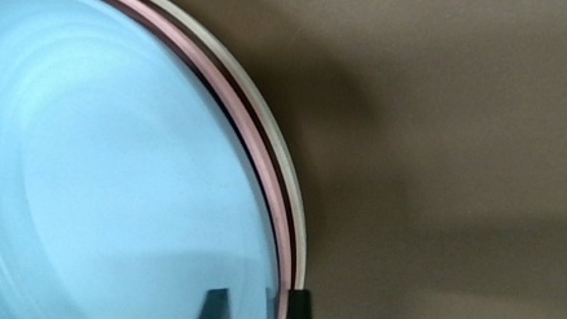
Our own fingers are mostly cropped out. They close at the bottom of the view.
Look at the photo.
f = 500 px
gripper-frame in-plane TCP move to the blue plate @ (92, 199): 0.078 meters left, then 0.023 meters up
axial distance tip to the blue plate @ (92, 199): 0.067 meters
